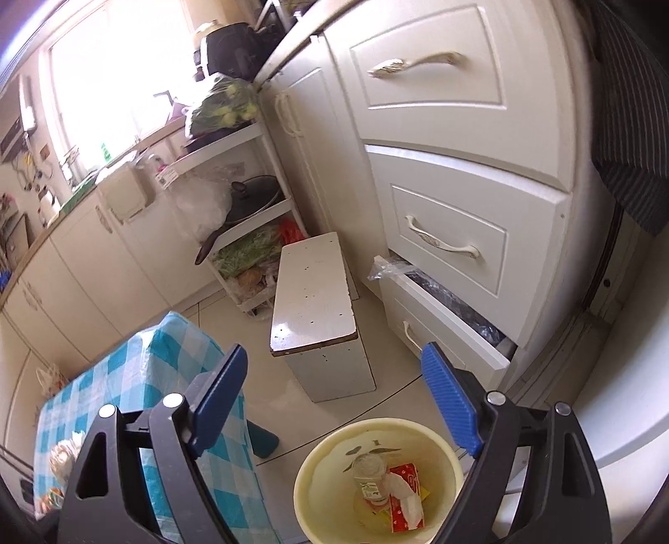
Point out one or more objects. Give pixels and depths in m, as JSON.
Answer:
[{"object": "red-and-white tissue pack", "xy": [403, 494], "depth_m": 0.348}, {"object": "small plastic bottle", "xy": [370, 476], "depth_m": 0.380}, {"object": "low white stool", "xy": [314, 301], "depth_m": 0.528}, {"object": "pan", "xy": [246, 210], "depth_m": 0.794}, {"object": "blue checked tablecloth", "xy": [139, 377], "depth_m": 0.243}]

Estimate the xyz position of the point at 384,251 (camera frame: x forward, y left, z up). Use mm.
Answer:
(537, -106, 61)

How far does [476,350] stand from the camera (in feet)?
1.013

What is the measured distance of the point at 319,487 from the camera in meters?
0.296

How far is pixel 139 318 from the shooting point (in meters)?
0.981

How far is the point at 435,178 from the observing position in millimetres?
280

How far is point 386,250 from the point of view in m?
0.526

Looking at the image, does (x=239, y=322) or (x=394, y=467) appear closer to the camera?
(x=394, y=467)

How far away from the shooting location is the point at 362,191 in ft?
1.588

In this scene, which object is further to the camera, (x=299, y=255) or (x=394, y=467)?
(x=299, y=255)

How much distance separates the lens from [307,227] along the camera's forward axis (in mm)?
1013

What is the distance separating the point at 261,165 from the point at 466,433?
3.394 ft

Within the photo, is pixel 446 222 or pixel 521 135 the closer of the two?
pixel 521 135

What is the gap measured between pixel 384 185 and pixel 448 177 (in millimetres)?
155

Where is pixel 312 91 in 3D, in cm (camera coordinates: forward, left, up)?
(41.4, 4.5, 38.0)

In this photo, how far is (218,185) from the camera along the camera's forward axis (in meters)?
0.720

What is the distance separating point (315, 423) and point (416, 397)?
0.259m

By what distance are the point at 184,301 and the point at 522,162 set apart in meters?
1.268
